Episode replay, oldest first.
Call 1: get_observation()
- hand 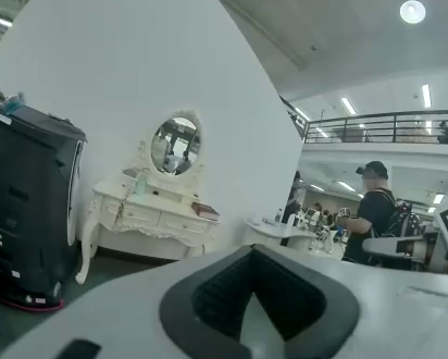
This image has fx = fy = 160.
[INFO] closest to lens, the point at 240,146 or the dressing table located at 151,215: the dressing table located at 151,215
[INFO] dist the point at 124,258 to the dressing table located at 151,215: 2.8 ft
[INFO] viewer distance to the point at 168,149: 5.5 ft
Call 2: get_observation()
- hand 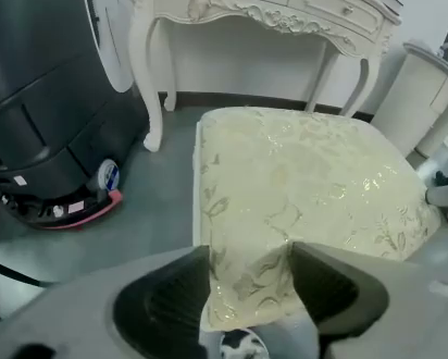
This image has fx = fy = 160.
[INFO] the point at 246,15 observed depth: 1.3 ft
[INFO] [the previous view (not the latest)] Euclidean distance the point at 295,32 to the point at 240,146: 18.1 ft
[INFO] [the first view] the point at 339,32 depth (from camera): 10.3 ft
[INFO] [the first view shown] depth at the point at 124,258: 5.3 ft
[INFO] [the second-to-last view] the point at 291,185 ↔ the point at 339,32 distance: 17.1 ft
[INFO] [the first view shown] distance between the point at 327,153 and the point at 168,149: 14.3 ft
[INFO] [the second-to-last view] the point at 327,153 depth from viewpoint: 13.6 ft
